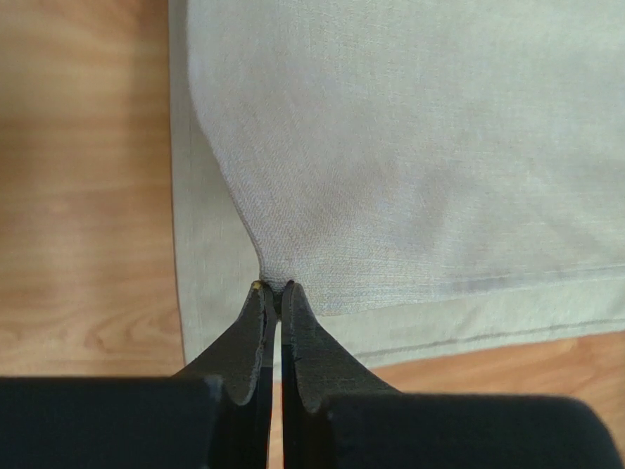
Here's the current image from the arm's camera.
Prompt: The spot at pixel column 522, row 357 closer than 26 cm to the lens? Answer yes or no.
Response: No

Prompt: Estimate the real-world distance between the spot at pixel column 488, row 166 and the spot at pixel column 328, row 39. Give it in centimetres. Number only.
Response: 12.3

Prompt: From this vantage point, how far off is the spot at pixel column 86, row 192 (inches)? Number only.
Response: 8.6

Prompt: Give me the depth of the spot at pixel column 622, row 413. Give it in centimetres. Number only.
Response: 43.5

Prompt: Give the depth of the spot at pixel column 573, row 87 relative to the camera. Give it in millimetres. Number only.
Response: 320

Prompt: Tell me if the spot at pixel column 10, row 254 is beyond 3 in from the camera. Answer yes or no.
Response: Yes

